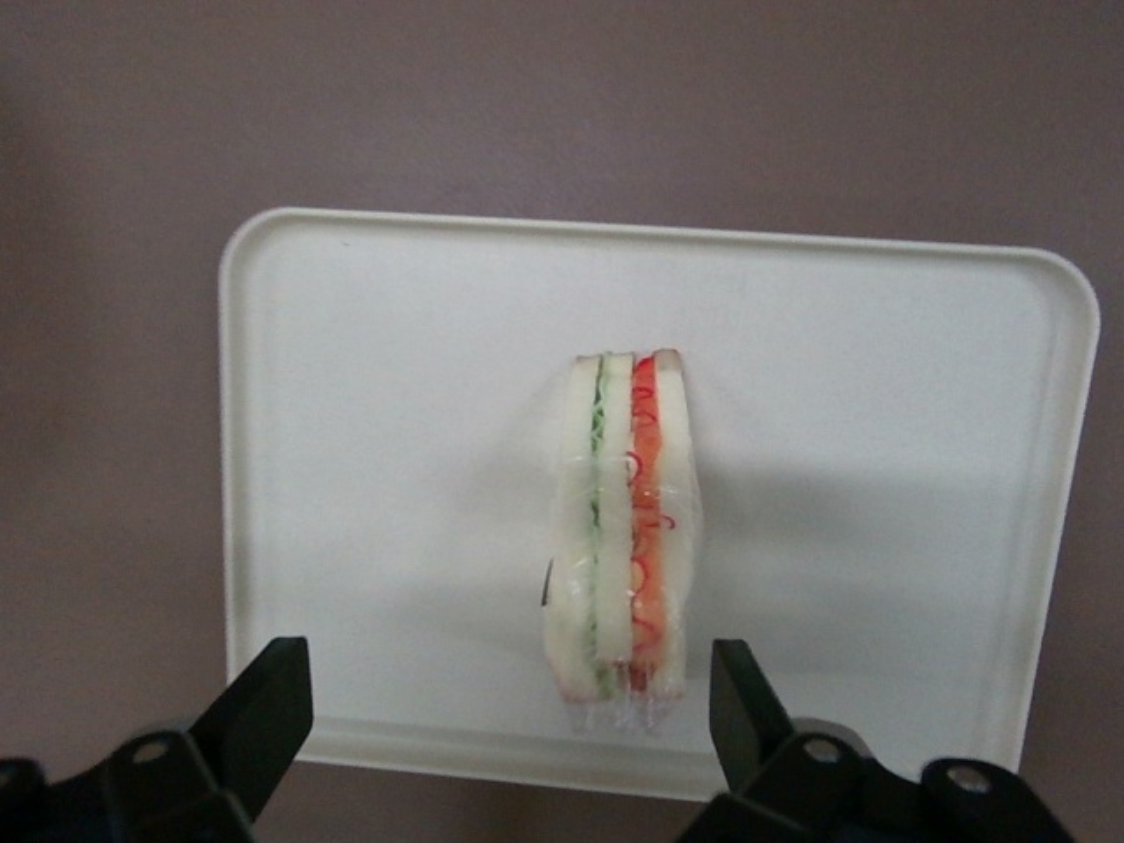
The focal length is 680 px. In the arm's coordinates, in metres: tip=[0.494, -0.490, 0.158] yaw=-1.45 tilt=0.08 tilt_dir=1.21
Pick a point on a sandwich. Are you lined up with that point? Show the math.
Sandwich: pixel (622, 541)
Spot straight below the gripper: (548, 545)
Error right in the image ≈ 0.027 m
Error up in the image ≈ 0.004 m
Image right, in the arm's axes = (cos(yaw), sin(yaw)) = (cos(-1.45), sin(-1.45)) = (0.121, -0.993)
Image up, in the arm's axes = (-sin(yaw), cos(yaw)) = (0.993, 0.121)
Move = error right × image right + error up × image up = 0.027 × (0.121, -0.993) + 0.004 × (0.993, 0.121) = (0.007, -0.026) m
Target = tip + move = (0.494, -0.490) + (0.007, -0.026) = (0.501, -0.516) m
Distance to move = √(0.007² + (-0.026)²) = 0.027 m
Lined up (within 0.02 m)? 0.027 ≥ 0.02, so no
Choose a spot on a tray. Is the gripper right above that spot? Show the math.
Tray: pixel (352, 439)
Spot straight below the gripper: (548, 545)
Error right in the image ≈ -0.097 m
Error up in the image ≈ 0.030 m
Image right, in the arm's axes = (cos(yaw), sin(yaw)) = (cos(-1.45), sin(-1.45)) = (0.121, -0.993)
Image up, in the arm's axes = (-sin(yaw), cos(yaw)) = (0.993, 0.121)
Move = error right × image right + error up × image up = -0.097 × (0.121, -0.993) + 0.030 × (0.993, 0.121) = (0.018, 0.100) m
Target = tip + move = (0.494, -0.490) + (0.018, 0.100) = (0.512, -0.390) m
Distance to move = √(0.018² + 0.100²) = 0.102 m
Lined up (within 0.02 m)? 0.102 ≥ 0.02, so no
